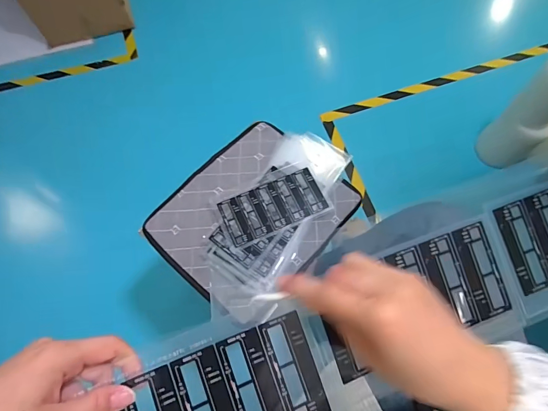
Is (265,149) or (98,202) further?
(98,202)

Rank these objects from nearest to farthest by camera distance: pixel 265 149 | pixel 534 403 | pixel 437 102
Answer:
pixel 534 403
pixel 265 149
pixel 437 102

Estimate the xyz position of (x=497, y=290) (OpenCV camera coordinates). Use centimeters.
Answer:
(21.1, 8.0, 33.7)

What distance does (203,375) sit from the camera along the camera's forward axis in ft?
0.91

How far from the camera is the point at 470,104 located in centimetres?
111.7

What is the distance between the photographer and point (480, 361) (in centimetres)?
22.3

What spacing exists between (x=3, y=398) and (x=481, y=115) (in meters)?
1.26

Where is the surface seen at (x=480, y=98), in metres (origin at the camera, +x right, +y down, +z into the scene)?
(0.628, -0.325, 1.083)

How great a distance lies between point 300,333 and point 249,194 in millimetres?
366

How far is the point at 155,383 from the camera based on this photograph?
0.27m

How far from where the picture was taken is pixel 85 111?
1.50 m

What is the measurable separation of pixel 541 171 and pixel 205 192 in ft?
3.26

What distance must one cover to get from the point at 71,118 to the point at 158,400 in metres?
1.55

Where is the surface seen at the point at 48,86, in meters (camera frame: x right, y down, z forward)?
(-0.860, -0.452, 1.359)

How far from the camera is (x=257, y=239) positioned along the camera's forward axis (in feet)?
1.99

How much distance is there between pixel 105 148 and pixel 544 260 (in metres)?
1.66

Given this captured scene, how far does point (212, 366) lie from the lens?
0.917 ft

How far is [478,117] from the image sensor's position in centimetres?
110.9

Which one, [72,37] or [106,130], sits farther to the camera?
[106,130]

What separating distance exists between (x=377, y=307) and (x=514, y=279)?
0.21 meters

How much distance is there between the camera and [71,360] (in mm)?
238

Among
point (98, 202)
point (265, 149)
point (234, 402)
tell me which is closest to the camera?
point (234, 402)

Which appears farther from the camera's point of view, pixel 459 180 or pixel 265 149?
pixel 459 180
